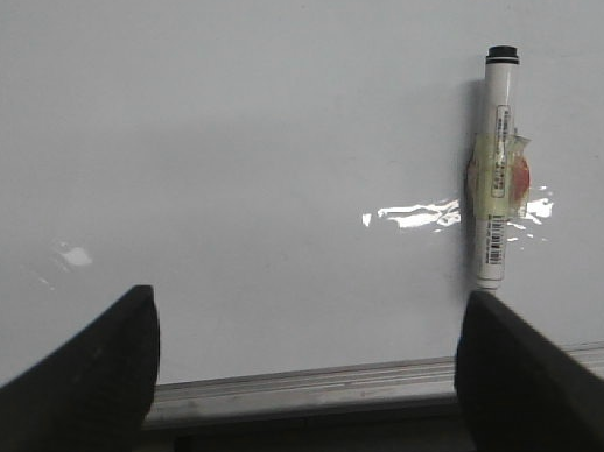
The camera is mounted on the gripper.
[request] How should I move, left or right, to get my gripper in line with the marker?
[reply] right
[request] What's the distance to the marker from the camera position (meters)?
[reply] 0.276 m
